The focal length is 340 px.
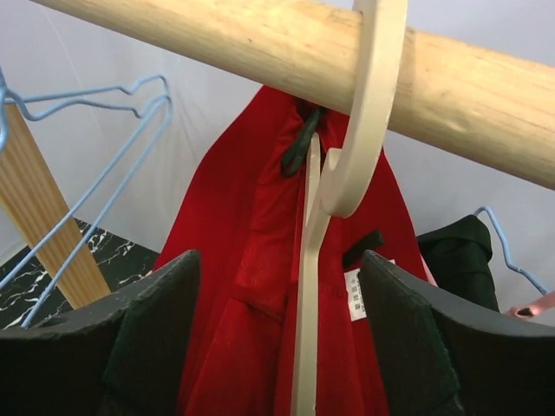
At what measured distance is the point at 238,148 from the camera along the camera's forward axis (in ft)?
0.72

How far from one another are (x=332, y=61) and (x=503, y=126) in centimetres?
4.5

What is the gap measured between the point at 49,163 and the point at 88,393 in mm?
711

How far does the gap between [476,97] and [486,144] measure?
1.2 centimetres

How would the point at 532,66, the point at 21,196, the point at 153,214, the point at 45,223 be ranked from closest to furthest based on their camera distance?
the point at 532,66, the point at 21,196, the point at 45,223, the point at 153,214

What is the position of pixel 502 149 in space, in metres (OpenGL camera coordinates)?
(0.055, 0.015, -0.083)

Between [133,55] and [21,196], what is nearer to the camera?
[21,196]

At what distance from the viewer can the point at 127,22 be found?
0.354 feet

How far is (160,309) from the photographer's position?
102mm

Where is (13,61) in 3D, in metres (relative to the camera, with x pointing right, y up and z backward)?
(-0.393, 0.221, -0.493)

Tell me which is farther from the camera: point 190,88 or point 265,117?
point 190,88

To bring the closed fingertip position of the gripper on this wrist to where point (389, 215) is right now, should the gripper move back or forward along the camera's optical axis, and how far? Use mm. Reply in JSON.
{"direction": "forward", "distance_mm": 45}

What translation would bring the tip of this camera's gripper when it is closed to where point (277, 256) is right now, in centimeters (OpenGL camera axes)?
(-0.1, -0.7, -5.4)

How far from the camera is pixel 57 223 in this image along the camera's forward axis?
1.143 ft

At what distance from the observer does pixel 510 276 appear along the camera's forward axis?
42.7cm

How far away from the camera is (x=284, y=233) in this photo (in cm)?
20.7

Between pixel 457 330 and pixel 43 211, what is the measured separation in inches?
14.73

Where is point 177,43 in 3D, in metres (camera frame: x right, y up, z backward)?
(-0.032, 0.052, -0.105)

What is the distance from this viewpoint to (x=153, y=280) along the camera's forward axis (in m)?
0.11

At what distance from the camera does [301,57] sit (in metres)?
0.09

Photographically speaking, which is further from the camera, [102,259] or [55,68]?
[102,259]

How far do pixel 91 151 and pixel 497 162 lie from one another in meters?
0.62

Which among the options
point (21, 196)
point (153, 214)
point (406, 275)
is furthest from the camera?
point (153, 214)

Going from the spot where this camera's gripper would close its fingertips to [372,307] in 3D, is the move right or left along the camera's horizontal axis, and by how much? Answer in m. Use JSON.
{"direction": "right", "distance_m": 0.036}

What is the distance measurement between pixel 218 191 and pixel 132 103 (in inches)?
12.95

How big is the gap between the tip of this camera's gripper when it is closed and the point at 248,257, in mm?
57

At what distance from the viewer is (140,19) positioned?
0.10m
